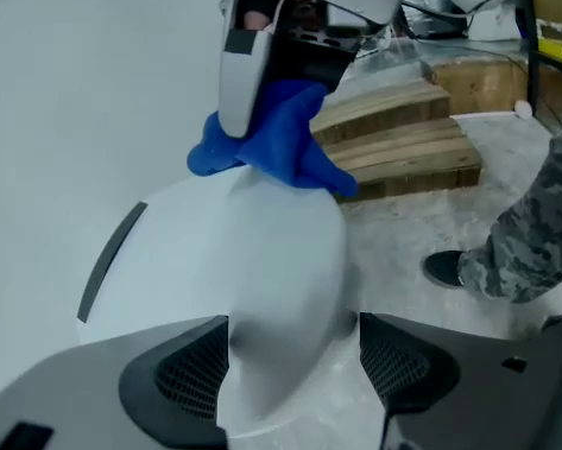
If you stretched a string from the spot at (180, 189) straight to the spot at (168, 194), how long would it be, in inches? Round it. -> Straight line: 2in.
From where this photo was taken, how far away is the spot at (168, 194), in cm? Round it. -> Its depth is about 37cm.
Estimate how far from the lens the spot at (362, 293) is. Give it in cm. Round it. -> Depth: 48cm.
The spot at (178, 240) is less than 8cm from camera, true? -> no
